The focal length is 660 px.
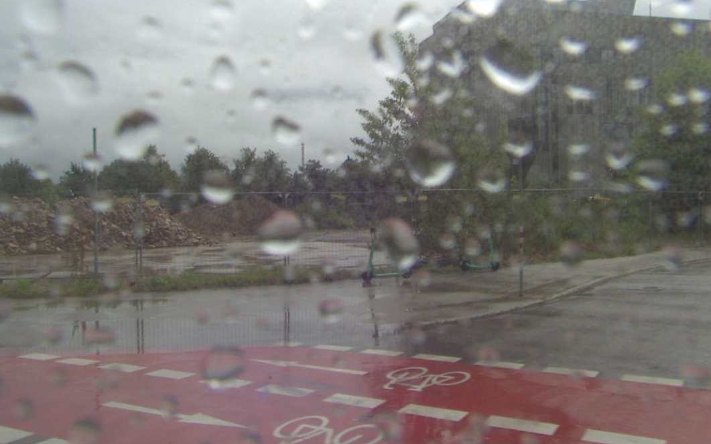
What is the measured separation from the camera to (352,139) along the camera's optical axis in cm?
1835

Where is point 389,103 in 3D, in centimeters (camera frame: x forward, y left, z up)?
(1864, -94, 323)

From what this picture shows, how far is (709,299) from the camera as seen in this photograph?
1171 cm

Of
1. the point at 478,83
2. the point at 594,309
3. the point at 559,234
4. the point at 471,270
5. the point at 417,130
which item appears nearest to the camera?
the point at 594,309

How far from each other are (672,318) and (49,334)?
8.81 metres

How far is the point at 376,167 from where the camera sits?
1917cm

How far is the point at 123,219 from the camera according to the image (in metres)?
30.1

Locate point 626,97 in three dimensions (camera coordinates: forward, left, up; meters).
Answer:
(79.52, -32.28, 14.33)

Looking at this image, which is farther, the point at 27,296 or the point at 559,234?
the point at 559,234

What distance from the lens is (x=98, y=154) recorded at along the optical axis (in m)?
13.5

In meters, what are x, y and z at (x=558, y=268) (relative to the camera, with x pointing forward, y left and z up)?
(17.29, -5.26, -1.17)

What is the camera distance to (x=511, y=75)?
7556 cm

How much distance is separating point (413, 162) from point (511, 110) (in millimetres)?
60202

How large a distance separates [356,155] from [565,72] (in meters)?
64.5

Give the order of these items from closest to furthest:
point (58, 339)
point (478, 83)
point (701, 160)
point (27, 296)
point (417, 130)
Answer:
point (58, 339) → point (27, 296) → point (417, 130) → point (701, 160) → point (478, 83)

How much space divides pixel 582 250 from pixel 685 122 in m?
13.2

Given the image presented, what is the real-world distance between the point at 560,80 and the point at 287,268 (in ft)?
225

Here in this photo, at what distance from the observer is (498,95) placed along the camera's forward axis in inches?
2963

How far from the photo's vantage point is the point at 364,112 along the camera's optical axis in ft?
64.2

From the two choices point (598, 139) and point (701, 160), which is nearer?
point (701, 160)

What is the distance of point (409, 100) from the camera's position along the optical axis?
17.5 meters

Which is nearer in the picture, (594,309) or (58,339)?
(58,339)

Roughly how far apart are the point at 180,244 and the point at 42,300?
1730 cm
